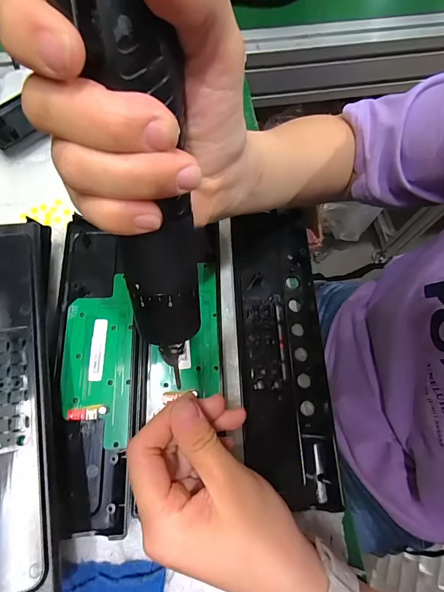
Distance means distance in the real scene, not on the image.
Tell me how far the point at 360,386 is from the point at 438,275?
0.159m

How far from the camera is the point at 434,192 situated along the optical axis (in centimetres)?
28.3

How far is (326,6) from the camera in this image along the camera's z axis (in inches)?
46.64

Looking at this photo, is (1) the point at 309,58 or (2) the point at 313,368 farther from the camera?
(1) the point at 309,58

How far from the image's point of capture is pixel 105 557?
0.242 meters

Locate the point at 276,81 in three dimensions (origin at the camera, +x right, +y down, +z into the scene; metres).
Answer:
(0.072, -0.286, 0.465)

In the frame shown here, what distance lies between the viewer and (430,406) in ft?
0.891

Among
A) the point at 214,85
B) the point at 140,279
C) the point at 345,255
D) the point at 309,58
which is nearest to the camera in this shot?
the point at 214,85

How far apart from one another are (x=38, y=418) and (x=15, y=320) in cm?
6.8

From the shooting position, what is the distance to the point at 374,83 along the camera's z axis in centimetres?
48.8

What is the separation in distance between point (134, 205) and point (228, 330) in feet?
0.610

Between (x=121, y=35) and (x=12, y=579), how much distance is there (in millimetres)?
256

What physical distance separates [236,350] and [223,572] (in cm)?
15.4

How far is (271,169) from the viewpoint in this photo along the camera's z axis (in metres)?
0.215

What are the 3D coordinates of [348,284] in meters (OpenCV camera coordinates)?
(0.197, -0.017, 0.544)

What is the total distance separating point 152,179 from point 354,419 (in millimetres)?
348

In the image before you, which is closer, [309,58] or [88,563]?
[88,563]

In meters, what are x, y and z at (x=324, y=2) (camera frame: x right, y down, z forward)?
(0.345, -0.990, 1.173)

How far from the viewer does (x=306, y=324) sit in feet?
1.016

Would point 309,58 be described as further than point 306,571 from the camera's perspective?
Yes

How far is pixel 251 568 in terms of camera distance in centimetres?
16.4

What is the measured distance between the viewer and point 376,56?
450mm

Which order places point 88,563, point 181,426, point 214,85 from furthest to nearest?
point 88,563 → point 181,426 → point 214,85
